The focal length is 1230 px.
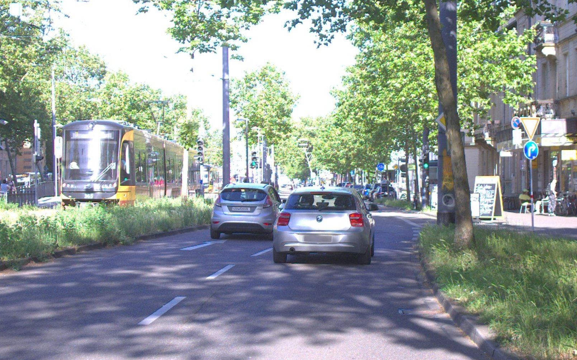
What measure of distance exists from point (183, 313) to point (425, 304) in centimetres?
324

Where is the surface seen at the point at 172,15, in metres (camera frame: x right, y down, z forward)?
(-3.86, -5.46, 40.96)

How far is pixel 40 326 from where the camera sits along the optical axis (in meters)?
12.7

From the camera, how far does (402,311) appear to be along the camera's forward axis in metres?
14.5

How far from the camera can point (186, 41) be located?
41.2 m

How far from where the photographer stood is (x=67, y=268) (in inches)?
798

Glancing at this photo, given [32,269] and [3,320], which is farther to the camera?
[32,269]

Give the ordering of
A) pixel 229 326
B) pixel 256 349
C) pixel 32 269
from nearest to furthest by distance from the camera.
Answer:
pixel 256 349
pixel 229 326
pixel 32 269

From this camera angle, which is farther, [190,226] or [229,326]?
[190,226]

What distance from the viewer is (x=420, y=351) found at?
1112cm

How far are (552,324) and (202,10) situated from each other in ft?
102

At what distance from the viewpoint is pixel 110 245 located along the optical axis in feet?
83.8

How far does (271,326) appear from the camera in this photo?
1293cm

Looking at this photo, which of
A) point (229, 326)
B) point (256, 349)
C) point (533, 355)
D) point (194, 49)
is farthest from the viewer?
point (194, 49)

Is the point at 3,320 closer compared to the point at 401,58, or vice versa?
the point at 3,320

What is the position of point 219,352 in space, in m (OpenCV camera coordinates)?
(-0.63, 1.55, 11.02)

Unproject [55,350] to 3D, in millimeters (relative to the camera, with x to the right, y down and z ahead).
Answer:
(-2092, 1520, 10966)

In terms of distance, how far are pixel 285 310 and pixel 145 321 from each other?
6.70ft

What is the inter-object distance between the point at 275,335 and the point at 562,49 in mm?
49723

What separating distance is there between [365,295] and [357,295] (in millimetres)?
111

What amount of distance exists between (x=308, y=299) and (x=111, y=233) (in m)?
10.9

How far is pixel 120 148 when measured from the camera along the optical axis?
165 ft

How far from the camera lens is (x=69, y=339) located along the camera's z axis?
11.9 meters
